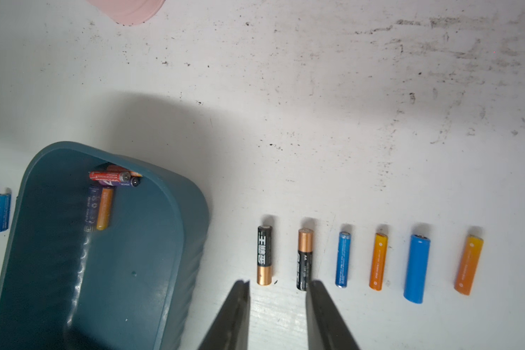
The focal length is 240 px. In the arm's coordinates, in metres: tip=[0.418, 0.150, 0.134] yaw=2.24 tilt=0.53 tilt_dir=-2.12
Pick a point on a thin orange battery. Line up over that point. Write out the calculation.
Thin orange battery: pixel (108, 191)
Spot straight below the gripper: (300, 222)
Gap right in the image ≈ -0.204 m
Gap up in the image ≈ 0.022 m
Image right, in the arm's axes = (cos(yaw), sin(yaw)) = (cos(2.24), sin(2.24)) = (-0.620, 0.784)
Image up, in the arm's axes = (-sin(yaw), cos(yaw)) = (-0.784, -0.620)
Move = gap right × image right + gap up × image up = -0.204 × (-0.620, 0.784) + 0.022 × (-0.784, -0.620) = (0.109, -0.174) m
Goal = tip + move = (0.418, 0.150) + (0.109, -0.174) = (0.527, -0.024) m
Length of the move = √(0.109² + (-0.174)²) = 0.205 m
Lined up already (within 0.02 m)? 0.205 ≥ 0.02, so no
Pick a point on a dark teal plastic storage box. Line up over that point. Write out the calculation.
Dark teal plastic storage box: pixel (93, 295)
Spot straight below the gripper: (300, 222)
Gap right in the image ≈ -0.228 m
Gap up in the image ≈ -0.086 m
Image right, in the arm's axes = (cos(yaw), sin(yaw)) = (cos(2.24), sin(2.24)) = (-0.620, 0.784)
Image up, in the arm's axes = (-sin(yaw), cos(yaw)) = (-0.784, -0.620)
Move = gap right × image right + gap up × image up = -0.228 × (-0.620, 0.784) + (-0.086) × (-0.784, -0.620) = (0.209, -0.125) m
Goal = tip + move = (0.418, 0.150) + (0.209, -0.125) = (0.627, 0.025) m
Length of the move = √(0.209² + (-0.125)²) = 0.244 m
Lined up already (within 0.02 m)? 0.244 ≥ 0.02, so no
